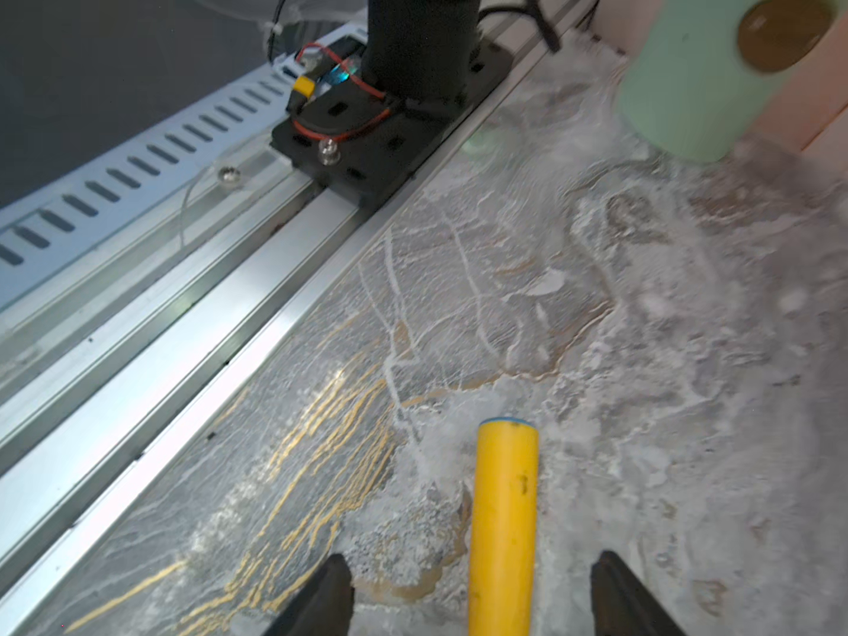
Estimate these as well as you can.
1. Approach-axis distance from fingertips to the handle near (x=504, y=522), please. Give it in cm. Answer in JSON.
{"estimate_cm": 3.7}
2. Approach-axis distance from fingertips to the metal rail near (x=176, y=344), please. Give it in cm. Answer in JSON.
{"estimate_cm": 8.7}
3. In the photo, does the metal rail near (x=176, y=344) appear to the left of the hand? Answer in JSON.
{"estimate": true}
